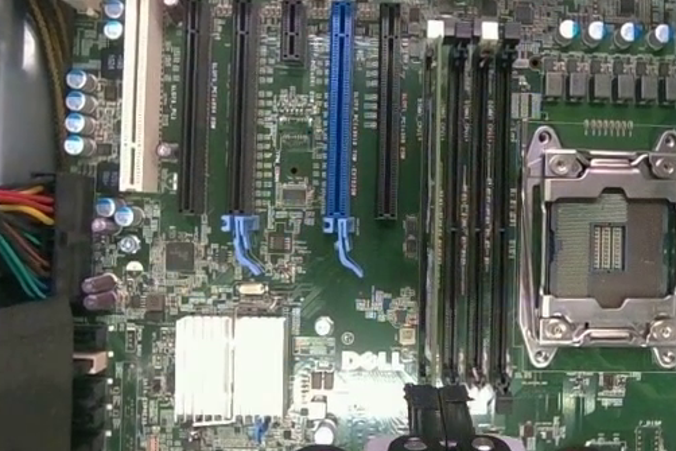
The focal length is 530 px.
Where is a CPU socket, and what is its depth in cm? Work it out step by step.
Position in the image: (609, 259)
Edge pixels: (613, 151), (613, 346)
Size in pixels = 346 - 151 = 195 px
Actual size: about 8.4 cm
Distance = focal length * actual size / size in pixels = 530 * 8.4 / 195 = 22.8 cm
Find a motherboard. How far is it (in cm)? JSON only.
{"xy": [481, 142], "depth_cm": 22.8}
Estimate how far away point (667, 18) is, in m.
0.233
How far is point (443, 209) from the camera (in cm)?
22.7
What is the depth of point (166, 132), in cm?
22.6
